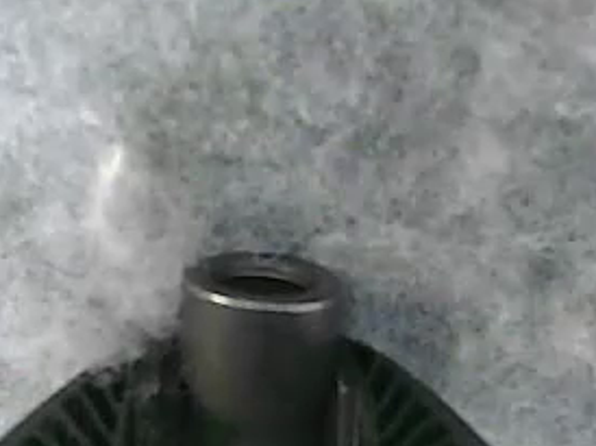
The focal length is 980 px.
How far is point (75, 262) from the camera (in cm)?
11.8
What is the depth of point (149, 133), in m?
0.11
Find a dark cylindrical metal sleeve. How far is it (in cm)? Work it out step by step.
Pixel: (262, 314)
Opposite edges: (191, 415), (324, 424)
Size in pixels = sqrt((324 - 191)^2 + (424 - 415)^2) = 133 px
Physical size ≈ 1.5 cm
Distance from the camera = focal length * physical size / size in pixels = 980 * 1.5 / 133 = 11.1 cm
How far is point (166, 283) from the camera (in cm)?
11.8
